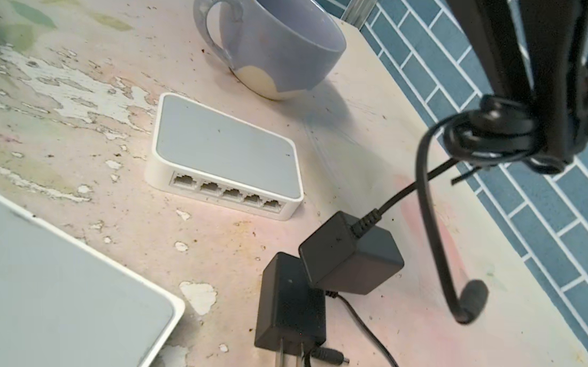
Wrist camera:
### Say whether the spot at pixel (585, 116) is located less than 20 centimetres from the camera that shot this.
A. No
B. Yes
B. Yes

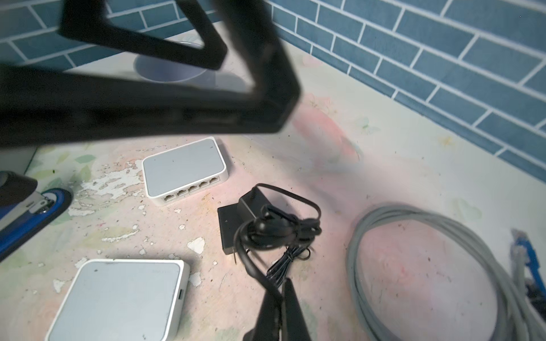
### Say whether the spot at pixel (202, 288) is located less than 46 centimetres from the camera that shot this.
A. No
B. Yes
B. Yes

